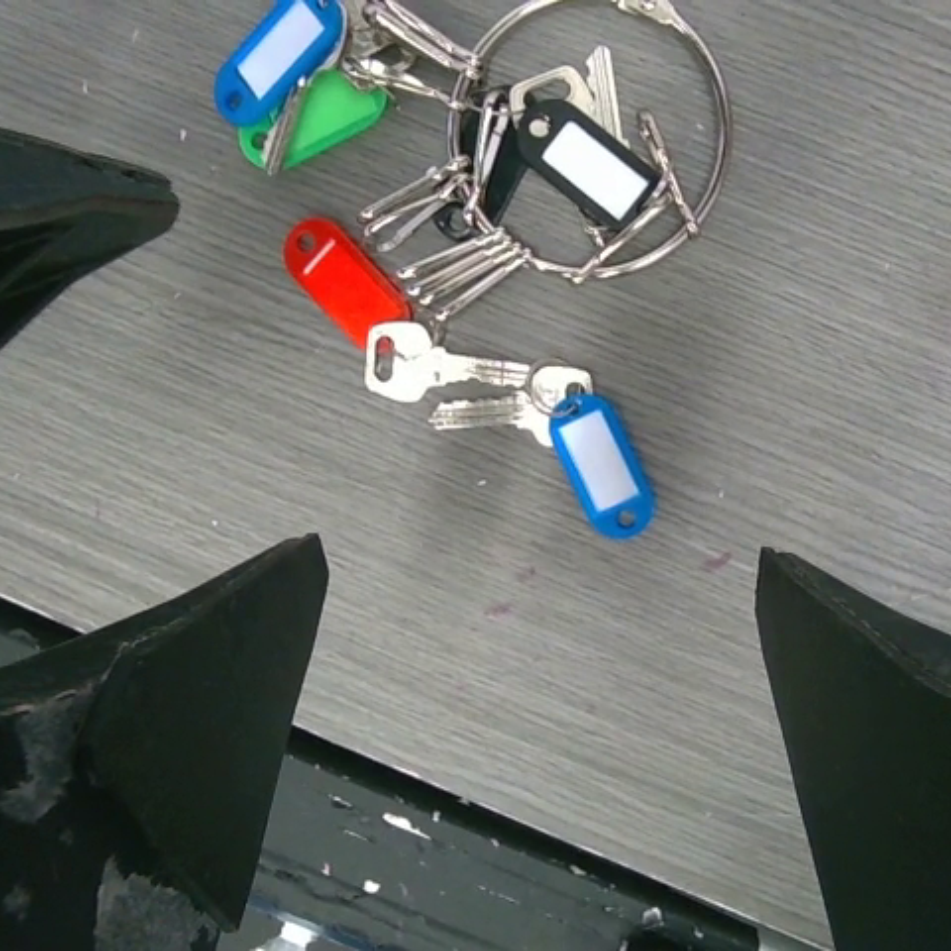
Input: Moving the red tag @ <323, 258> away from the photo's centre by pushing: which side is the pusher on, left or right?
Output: Right.
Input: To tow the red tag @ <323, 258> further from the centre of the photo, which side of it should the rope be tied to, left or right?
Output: Left.
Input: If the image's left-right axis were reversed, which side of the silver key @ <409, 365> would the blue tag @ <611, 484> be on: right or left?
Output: Left.
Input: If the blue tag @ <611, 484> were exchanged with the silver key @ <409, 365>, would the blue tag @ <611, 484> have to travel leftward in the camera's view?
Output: Yes.
